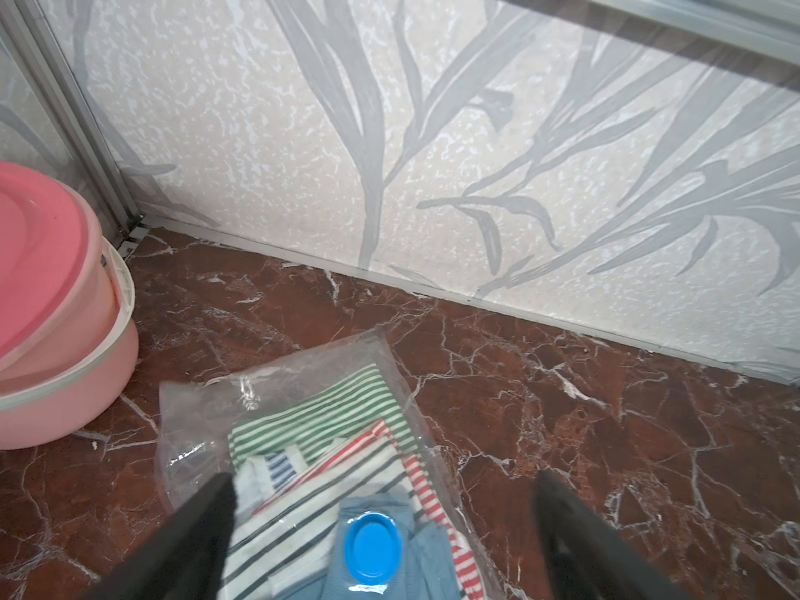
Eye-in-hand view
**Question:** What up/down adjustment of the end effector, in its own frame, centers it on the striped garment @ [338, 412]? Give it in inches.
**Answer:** 8.3 inches down.

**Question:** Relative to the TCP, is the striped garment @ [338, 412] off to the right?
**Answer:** Nope.

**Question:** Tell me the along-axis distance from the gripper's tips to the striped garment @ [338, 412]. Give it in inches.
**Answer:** 9.6 inches.

